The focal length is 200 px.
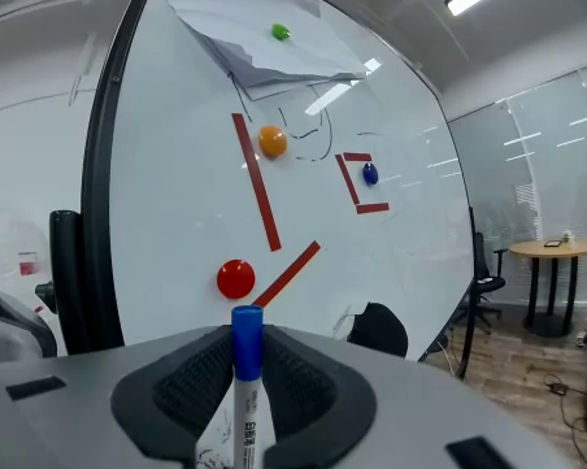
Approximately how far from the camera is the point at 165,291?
0.115 meters

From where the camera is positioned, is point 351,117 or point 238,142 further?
point 351,117

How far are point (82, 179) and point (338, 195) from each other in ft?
0.790

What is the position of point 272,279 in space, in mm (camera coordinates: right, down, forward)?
(-18, 39, 166)

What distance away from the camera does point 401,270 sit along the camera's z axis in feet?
1.000

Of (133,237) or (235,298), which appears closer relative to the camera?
(133,237)

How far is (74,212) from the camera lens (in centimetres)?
7.6

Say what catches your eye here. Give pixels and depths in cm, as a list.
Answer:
- red magnet (234, 278): 13.9 cm

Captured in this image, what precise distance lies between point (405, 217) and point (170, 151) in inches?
13.92

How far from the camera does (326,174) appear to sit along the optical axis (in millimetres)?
217

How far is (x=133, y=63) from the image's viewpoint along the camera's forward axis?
0.327 feet

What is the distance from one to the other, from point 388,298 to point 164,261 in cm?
28.9

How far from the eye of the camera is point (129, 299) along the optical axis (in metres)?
0.099

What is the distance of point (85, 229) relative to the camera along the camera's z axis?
0.269 feet

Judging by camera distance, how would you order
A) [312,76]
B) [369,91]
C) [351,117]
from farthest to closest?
[369,91]
[351,117]
[312,76]

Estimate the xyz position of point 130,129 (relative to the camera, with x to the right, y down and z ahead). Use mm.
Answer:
(-119, -81, 103)

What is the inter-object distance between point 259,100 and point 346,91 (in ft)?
0.587

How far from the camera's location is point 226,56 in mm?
146
